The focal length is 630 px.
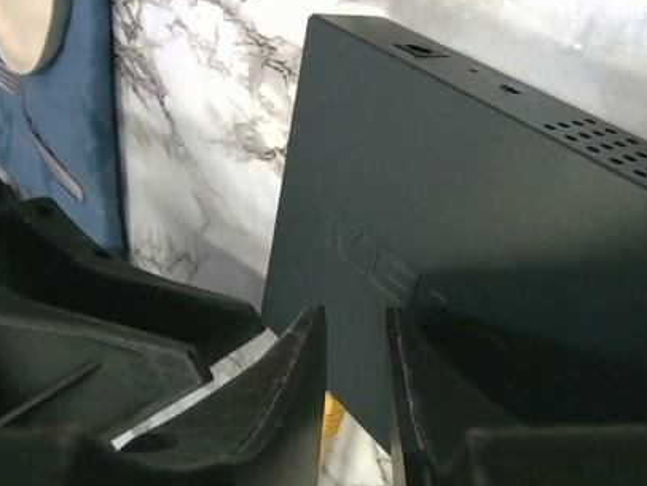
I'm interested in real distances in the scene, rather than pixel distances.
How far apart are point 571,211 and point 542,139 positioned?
14 mm

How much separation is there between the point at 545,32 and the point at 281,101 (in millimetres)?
107

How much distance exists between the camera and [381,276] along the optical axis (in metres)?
0.155

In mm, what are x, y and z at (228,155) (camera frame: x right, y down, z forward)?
(-38, -35, 256)

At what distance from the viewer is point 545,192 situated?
11.3cm

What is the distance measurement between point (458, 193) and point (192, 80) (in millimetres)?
171

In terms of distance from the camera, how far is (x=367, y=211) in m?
0.155

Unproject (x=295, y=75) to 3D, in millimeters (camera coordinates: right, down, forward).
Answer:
(-9, -56, 210)

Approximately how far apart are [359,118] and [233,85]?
0.348 ft

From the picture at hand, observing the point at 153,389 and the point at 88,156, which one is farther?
the point at 88,156

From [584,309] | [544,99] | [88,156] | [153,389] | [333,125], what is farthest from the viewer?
[88,156]

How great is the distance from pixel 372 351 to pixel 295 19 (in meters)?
0.111

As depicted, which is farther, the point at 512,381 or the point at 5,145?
the point at 5,145

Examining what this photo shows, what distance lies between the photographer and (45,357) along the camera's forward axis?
0.215 m

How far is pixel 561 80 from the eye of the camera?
5.24 inches

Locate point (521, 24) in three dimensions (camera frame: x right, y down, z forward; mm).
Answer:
(45, -50, 138)

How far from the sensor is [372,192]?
0.498 feet

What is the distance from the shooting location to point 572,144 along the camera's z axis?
0.109 metres

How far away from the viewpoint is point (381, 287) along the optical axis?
0.511 feet

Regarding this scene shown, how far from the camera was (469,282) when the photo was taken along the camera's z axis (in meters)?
0.132

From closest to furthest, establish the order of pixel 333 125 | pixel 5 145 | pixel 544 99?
pixel 544 99, pixel 333 125, pixel 5 145

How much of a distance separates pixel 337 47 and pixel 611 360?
0.095m
